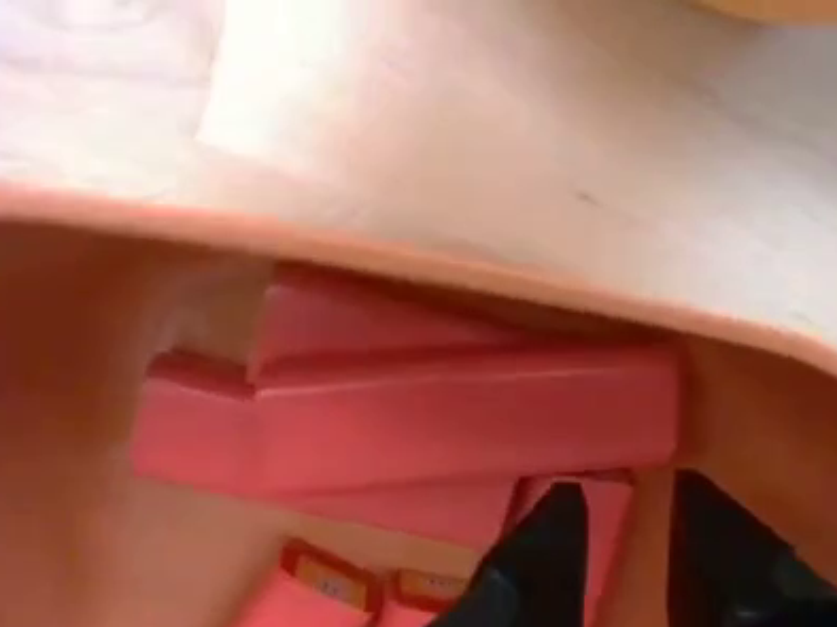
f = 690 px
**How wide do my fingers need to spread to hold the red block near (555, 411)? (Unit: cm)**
Roughly 2.5 centimeters.

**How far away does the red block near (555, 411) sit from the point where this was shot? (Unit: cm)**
Roughly 13.8 centimeters.

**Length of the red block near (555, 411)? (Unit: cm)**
Roughly 8.2 centimeters.

